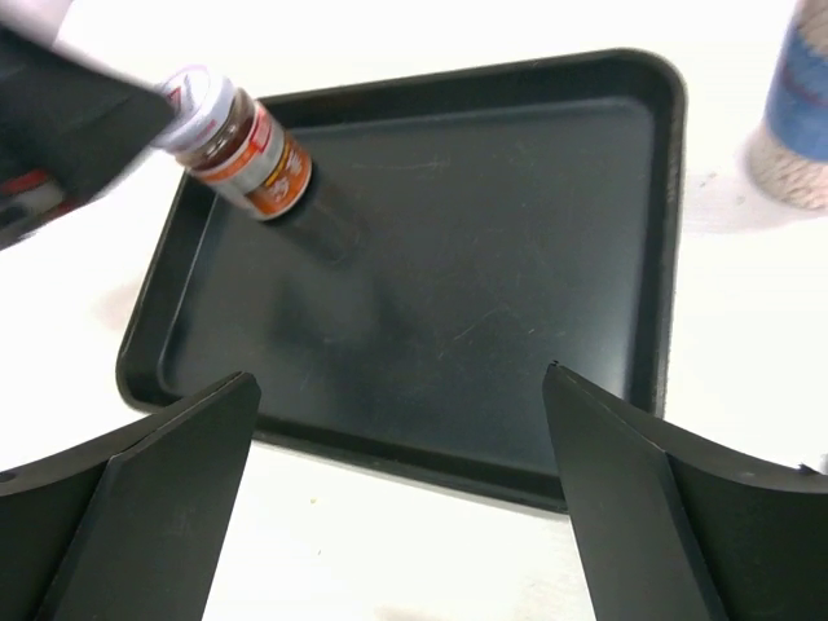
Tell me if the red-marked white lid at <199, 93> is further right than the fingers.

no

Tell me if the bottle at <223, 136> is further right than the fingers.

no

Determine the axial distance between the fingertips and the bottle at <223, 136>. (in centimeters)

The bottle at <223, 136> is 18.6cm ahead.

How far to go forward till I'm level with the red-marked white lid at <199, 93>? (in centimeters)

Roughly 19.7cm ahead of the tips.

